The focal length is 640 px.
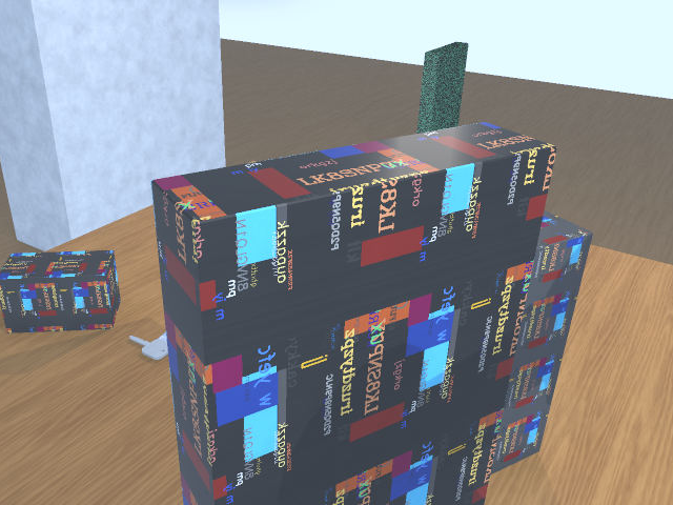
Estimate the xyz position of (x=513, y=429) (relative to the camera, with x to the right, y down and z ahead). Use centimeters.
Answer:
(14.7, 14.7, 53.9)

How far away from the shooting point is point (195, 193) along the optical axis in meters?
0.273

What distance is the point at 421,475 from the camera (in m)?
0.409

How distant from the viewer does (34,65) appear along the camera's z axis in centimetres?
184.7

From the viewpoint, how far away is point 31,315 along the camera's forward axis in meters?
0.696

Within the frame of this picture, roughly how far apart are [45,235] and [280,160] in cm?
209.1

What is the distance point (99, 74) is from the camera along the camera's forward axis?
201.0 cm

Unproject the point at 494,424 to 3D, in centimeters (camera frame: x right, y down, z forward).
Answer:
(10.5, 11.5, 43.3)

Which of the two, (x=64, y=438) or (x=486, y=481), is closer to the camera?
(x=486, y=481)

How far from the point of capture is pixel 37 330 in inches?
27.80

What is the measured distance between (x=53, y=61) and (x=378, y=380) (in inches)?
72.87

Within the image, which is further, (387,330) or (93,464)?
(93,464)

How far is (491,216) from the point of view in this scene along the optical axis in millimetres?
342

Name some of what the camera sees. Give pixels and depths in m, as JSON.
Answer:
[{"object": "key", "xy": [153, 347], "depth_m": 0.685}, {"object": "box", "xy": [59, 291], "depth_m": 0.688}]

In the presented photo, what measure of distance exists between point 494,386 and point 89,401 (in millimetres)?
398

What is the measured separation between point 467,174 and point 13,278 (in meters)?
0.548

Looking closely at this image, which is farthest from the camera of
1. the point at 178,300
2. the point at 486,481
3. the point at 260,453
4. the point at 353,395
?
the point at 486,481

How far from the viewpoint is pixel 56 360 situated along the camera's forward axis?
2.179ft
